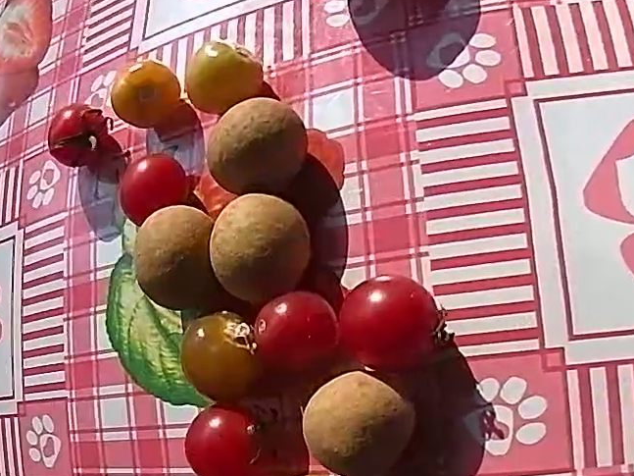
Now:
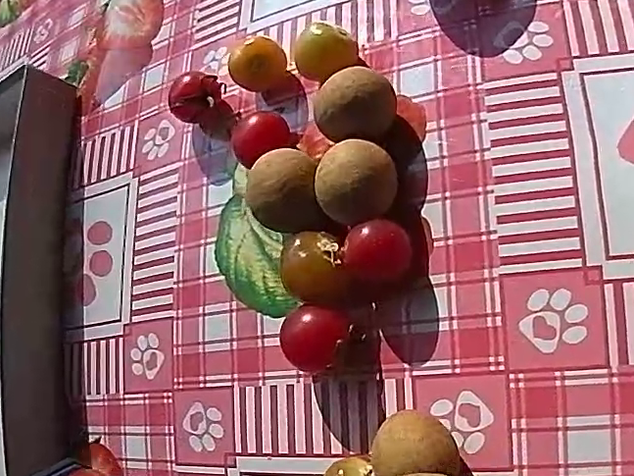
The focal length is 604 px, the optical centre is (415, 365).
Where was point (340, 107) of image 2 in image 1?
[237, 152]
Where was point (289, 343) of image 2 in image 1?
[197, 450]
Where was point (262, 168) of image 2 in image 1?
[150, 232]
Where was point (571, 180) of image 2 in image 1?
[525, 238]
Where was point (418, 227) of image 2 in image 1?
[339, 300]
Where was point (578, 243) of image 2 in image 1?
[534, 320]
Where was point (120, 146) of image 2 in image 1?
[4, 191]
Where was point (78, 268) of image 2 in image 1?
out of view
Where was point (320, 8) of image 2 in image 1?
[221, 21]
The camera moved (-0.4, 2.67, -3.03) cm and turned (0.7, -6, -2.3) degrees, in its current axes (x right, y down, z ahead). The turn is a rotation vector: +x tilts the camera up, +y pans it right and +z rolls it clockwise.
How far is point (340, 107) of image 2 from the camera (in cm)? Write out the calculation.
Same point in image 1: (237, 152)
Lens distortion: too large to triangulate
Depth ≈ 16.8 cm
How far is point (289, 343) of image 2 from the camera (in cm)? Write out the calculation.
Same point in image 1: (197, 450)
Lens distortion: too large to triangulate
Depth ≈ 17.5 cm
